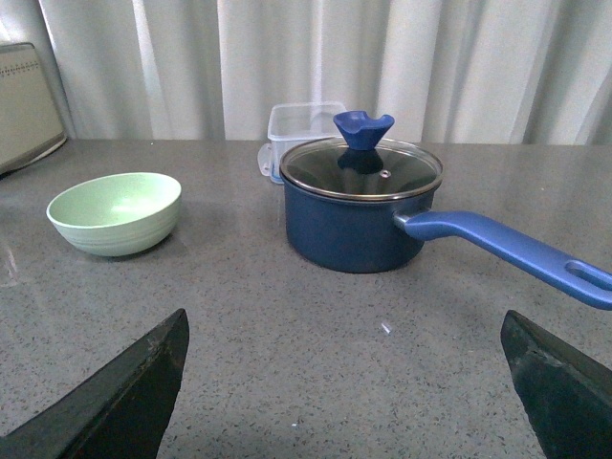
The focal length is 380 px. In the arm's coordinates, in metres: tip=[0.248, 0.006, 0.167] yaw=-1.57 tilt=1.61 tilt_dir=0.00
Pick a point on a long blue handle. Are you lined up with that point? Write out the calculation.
Long blue handle: pixel (577, 277)
Spot straight below the gripper: below the image
Offset right in the image ≈ 0.155 m
Offset up in the image ≈ 0.113 m
Image right, in the arm's axes = (cos(yaw), sin(yaw)) = (cos(-1.57), sin(-1.57)) = (0.001, -1.000)
Image up, in the arm's axes = (-sin(yaw), cos(yaw)) = (1.000, 0.001)
Move = offset right * image right + offset up * image up = 0.155 * (0.001, -1.000) + 0.113 * (1.000, 0.001) = (0.113, -0.155) m
New position = tip + move = (0.248, 0.006) + (0.113, -0.155) = (0.361, -0.149) m
Length of the move = sqrt(0.113^2 + (-0.155)^2) = 0.192 m
Lined up (within 0.02 m)? 0.192 >= 0.02, so no
